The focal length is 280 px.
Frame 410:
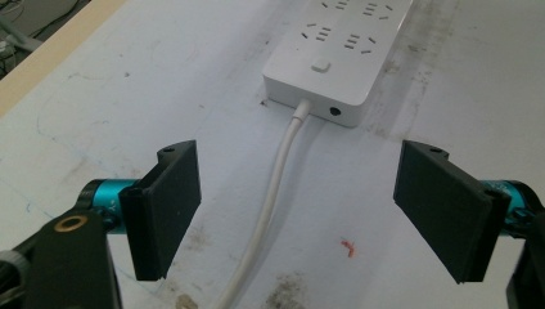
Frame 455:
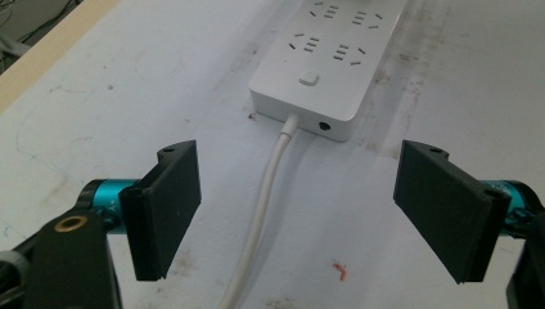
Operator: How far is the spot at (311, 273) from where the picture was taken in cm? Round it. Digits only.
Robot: 18
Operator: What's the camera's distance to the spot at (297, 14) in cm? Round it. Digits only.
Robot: 25
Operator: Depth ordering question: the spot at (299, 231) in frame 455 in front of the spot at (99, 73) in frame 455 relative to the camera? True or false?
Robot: True.
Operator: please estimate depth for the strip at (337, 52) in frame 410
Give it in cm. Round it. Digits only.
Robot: 22
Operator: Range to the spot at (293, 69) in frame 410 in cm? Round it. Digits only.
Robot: 22
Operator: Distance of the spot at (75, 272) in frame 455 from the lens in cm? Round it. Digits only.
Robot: 5
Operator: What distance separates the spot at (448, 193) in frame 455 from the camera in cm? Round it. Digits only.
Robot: 8
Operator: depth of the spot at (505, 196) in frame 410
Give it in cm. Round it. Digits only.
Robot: 7
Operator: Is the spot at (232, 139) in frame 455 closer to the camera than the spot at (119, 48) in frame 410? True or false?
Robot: True.
